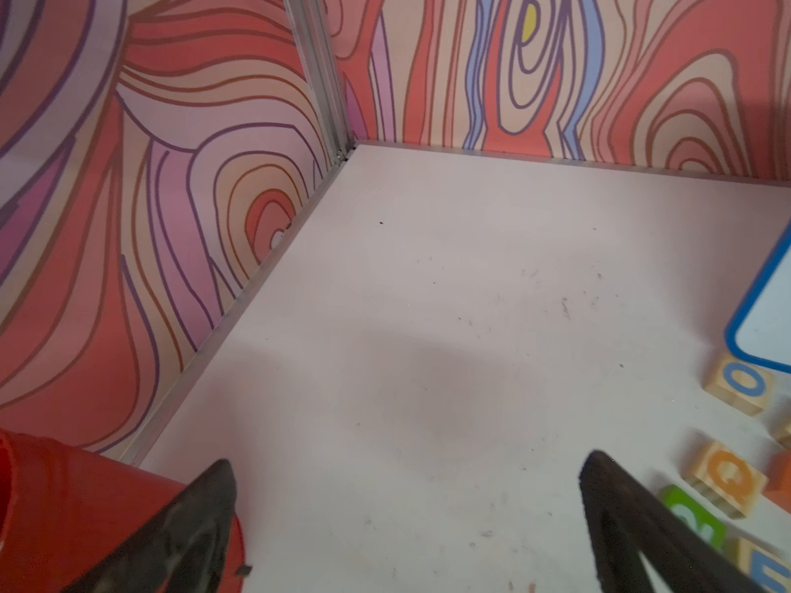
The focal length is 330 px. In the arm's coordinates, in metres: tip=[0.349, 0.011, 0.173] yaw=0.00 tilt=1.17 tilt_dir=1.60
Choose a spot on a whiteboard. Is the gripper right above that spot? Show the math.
Whiteboard: at (787, 307)
Where the gripper would land: (417, 540)
Error right in the picture ≈ 0.254 m
Error up in the picture ≈ 0.110 m
Picture right, in the arm's axes = (cos(yaw), sin(yaw)) = (cos(0.00), sin(0.00)) = (1.000, 0.000)
Picture up, in the arm's axes = (-sin(yaw), cos(yaw)) = (0.000, 1.000)
Move = error right × picture right + error up × picture up = 0.254 × (1.000, 0.000) + 0.110 × (0.000, 1.000) = (0.254, 0.110) m
Goal = tip + move = (0.349, 0.011) + (0.254, 0.110) = (0.603, 0.121) m
Length of the move = √(0.254² + 0.110²) = 0.277 m
Lined up (within 0.02 m)? 0.277 ≥ 0.02, so no
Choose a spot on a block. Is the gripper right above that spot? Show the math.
Block: at (725, 478)
Where the gripper would land: (417, 540)
Error right in the picture ≈ 0.194 m
Error up in the picture ≈ 0.025 m
Picture right, in the arm's axes = (cos(yaw), sin(yaw)) = (cos(0.00), sin(0.00)) = (1.000, 0.000)
Picture up, in the arm's axes = (-sin(yaw), cos(yaw)) = (0.000, 1.000)
Move = error right × picture right + error up × picture up = 0.194 × (1.000, 0.000) + 0.025 × (0.000, 1.000) = (0.194, 0.025) m
Goal = tip + move = (0.349, 0.011) + (0.194, 0.025) = (0.543, 0.036) m
Length of the move = √(0.194² + 0.025²) = 0.196 m
Lined up (within 0.02 m)? 0.196 ≥ 0.02, so no
